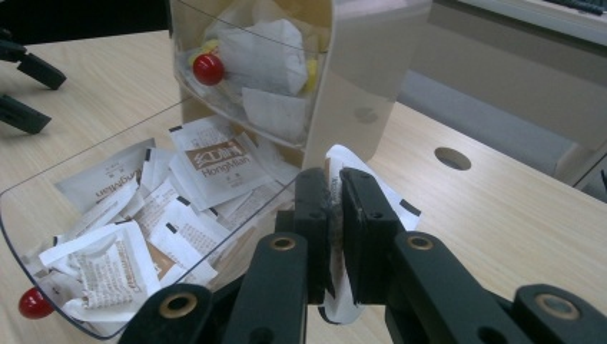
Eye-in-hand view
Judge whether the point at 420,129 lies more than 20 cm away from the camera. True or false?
True.
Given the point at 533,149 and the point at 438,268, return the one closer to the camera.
The point at 438,268.
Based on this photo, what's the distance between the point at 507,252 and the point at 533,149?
148.6 cm.
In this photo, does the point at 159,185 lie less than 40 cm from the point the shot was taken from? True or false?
True.
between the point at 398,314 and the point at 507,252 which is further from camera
The point at 507,252.
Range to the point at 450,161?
40.0 cm.
